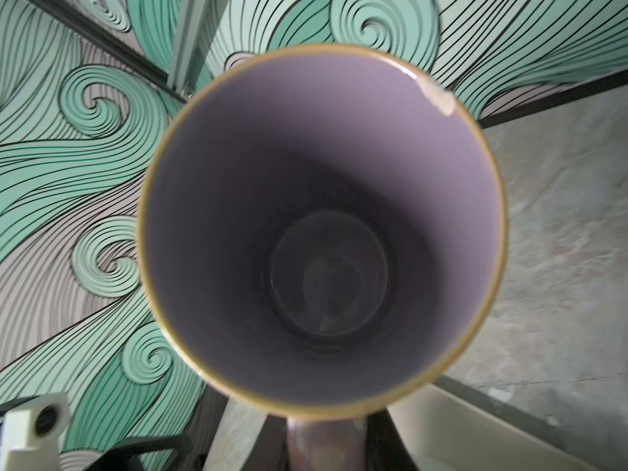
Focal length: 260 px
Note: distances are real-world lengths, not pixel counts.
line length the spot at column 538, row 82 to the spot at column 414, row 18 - 6.9 inches
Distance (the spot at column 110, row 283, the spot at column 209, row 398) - 13.7 inches
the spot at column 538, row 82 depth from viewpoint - 12.6 inches
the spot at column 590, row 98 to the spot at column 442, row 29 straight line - 7.0 inches
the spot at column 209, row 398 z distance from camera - 26.9 inches
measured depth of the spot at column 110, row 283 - 23.0 inches
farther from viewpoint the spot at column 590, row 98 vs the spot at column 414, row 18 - the spot at column 414, row 18
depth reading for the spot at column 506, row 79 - 13.2 inches
